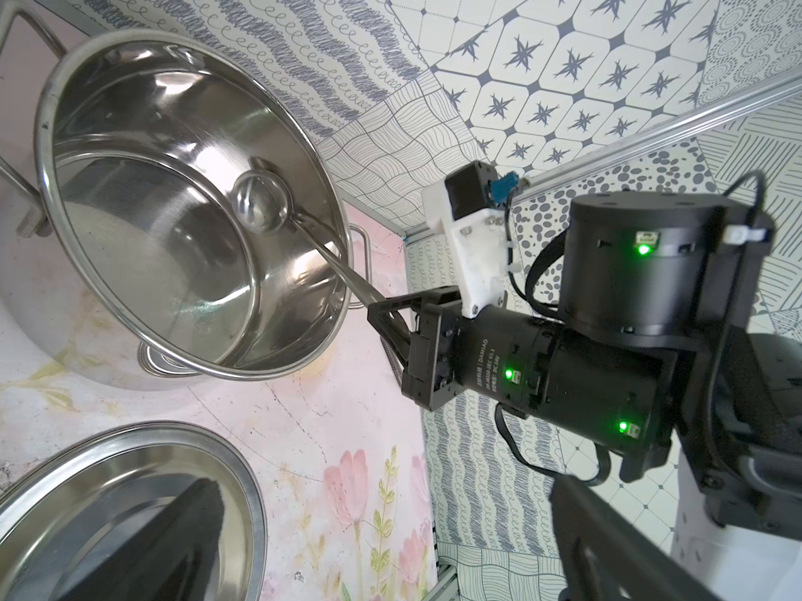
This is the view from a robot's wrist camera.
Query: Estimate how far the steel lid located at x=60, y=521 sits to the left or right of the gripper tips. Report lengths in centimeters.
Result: left by 25.4
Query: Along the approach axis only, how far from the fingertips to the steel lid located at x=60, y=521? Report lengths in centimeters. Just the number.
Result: 10.6
